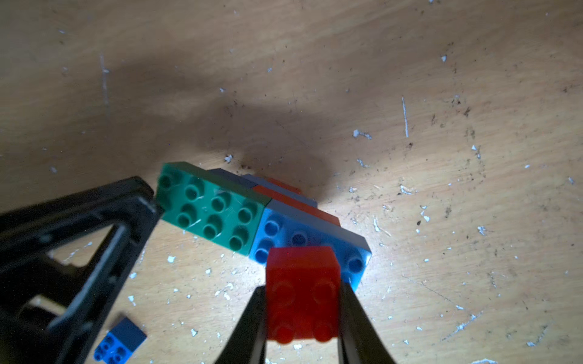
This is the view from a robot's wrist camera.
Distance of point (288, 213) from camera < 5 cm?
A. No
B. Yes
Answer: A
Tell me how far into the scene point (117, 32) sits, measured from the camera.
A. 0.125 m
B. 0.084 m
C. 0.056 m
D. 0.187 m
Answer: D
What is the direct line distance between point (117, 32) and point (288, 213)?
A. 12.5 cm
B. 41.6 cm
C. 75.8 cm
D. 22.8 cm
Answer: D
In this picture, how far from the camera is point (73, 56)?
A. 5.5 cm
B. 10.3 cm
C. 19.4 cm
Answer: C
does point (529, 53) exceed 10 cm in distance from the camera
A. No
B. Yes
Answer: B
